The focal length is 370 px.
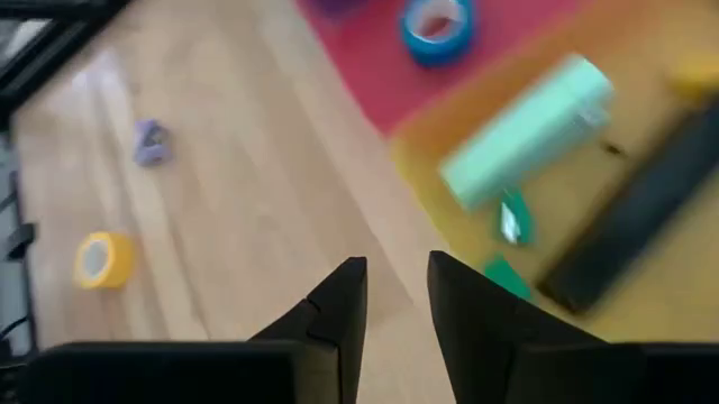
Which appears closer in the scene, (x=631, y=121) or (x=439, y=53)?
(x=631, y=121)

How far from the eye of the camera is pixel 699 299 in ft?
0.70

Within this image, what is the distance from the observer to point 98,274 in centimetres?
38.8

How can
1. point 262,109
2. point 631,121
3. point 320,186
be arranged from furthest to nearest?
point 262,109, point 320,186, point 631,121

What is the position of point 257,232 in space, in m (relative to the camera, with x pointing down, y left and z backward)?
(0.028, 0.099, -0.346)

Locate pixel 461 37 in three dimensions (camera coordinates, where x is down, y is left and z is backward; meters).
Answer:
(-0.133, -0.080, -0.287)

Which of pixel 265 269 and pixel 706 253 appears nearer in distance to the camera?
pixel 706 253

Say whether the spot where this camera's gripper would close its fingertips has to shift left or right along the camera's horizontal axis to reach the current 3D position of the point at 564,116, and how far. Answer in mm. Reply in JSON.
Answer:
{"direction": "right", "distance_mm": 111}

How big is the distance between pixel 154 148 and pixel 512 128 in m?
0.38

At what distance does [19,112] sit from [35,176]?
0.467 ft

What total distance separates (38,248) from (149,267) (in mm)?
215

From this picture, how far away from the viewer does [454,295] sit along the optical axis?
0.08 m

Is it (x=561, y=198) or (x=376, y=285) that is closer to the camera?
(x=561, y=198)

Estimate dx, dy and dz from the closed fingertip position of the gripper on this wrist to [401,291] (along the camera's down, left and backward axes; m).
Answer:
(0.050, -0.021, -0.173)

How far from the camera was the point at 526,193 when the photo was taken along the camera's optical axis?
0.27m

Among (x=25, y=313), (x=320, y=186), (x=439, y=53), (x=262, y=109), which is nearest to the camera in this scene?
(x=439, y=53)

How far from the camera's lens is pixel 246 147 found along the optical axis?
37.6 centimetres

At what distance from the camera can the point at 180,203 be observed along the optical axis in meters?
0.39

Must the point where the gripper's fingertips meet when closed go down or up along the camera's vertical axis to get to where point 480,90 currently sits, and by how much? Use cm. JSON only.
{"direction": "up", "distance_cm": 9.9}

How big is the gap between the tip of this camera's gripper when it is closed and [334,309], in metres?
0.04

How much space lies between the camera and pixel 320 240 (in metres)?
0.32

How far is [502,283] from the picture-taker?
239mm

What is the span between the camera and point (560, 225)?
0.820ft

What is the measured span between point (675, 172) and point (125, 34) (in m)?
0.64

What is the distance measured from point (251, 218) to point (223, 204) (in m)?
0.04

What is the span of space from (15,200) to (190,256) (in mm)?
358

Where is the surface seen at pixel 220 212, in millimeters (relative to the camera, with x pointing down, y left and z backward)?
(9, 144, -369)
